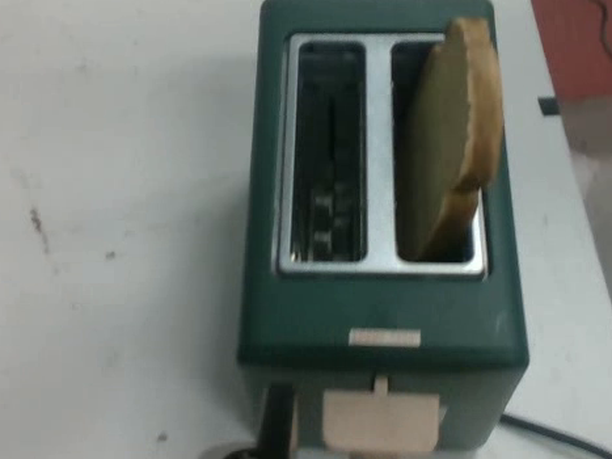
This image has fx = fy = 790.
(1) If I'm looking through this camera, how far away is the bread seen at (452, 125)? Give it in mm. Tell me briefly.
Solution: Roughly 356 mm from the viewpoint.
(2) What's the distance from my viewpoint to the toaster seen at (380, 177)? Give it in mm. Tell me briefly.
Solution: 379 mm from the camera.
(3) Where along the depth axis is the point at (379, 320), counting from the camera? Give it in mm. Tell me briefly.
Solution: It's about 340 mm away.
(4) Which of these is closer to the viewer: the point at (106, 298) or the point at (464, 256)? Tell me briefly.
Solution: It's the point at (464, 256).
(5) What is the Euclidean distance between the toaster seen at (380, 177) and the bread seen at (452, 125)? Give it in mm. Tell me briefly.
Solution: Around 44 mm, point to point.
